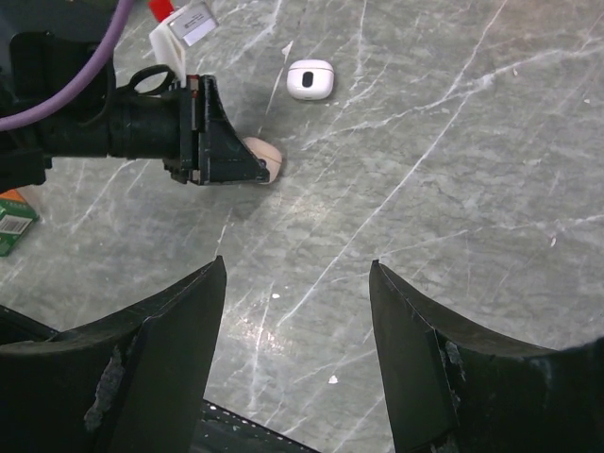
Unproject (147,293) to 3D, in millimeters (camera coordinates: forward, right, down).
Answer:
(439, -192, 81)

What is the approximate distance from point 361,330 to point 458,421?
0.335 metres

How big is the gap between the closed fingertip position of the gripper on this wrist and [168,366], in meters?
0.067

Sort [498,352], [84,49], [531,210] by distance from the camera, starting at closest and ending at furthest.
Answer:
1. [498,352]
2. [84,49]
3. [531,210]

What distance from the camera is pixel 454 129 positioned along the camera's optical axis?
40.3 cm

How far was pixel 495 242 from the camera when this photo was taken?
0.378m

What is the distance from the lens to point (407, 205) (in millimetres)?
400

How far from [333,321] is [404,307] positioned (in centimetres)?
31.1

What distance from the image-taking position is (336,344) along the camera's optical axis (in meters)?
0.391

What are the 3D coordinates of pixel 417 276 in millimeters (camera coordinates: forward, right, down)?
(387, 113, 54)

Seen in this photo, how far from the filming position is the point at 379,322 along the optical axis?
124 mm

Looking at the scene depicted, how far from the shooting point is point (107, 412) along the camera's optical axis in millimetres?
65

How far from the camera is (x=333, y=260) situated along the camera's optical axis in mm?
405

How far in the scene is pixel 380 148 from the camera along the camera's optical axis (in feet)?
1.358

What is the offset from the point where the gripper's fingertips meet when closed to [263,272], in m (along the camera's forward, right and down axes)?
(0.268, -0.045, 0.035)

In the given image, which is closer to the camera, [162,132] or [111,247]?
[162,132]

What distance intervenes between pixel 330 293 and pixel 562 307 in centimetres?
22.8

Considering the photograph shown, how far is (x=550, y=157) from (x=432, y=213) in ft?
0.437

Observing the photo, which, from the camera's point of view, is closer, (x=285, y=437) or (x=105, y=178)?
(x=285, y=437)

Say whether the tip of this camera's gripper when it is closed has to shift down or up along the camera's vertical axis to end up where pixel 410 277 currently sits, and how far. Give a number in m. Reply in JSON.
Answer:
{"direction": "down", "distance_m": 0.038}

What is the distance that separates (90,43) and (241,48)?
10.01 inches

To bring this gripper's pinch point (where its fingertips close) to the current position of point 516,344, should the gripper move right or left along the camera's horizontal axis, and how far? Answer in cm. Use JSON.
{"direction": "right", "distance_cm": 4.6}

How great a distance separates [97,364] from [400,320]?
6.9 centimetres

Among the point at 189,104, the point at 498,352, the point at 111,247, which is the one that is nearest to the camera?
the point at 498,352

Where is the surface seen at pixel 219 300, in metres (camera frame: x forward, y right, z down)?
(0.139, -0.034, 0.028)

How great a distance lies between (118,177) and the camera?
1.539 feet

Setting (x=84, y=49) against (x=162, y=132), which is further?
(x=162, y=132)
